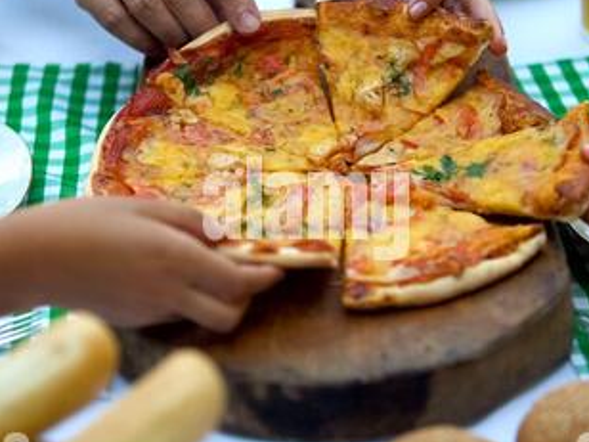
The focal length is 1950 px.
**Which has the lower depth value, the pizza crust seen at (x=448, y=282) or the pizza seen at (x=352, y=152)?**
pizza crust

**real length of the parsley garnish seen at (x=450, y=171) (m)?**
0.048

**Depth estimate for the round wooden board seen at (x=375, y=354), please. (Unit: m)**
1.102

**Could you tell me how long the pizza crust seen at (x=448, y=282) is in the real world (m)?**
0.121

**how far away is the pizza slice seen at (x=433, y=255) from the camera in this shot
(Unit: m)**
1.177

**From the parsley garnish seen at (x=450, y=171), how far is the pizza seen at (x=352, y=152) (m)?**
0.083

